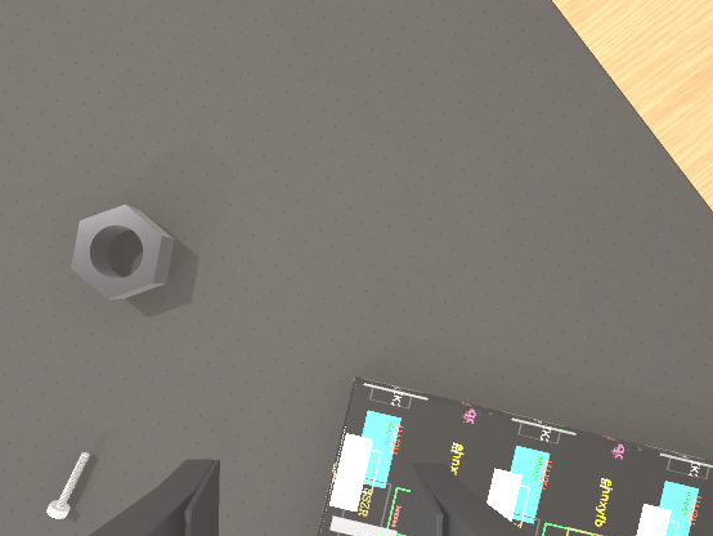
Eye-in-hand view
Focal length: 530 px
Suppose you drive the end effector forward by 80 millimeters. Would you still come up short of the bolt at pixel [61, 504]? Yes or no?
Yes.
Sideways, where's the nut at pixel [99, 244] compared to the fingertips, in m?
Best guess: 0.103 meters left.
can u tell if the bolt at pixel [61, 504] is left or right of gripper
Pretty sure it's left.
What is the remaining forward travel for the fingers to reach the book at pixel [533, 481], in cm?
It's 11.2 centimeters.
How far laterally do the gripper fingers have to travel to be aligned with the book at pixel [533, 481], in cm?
Estimate: 10.2 centimeters right.
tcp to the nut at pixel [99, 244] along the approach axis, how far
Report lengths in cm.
11.8 centimeters more.
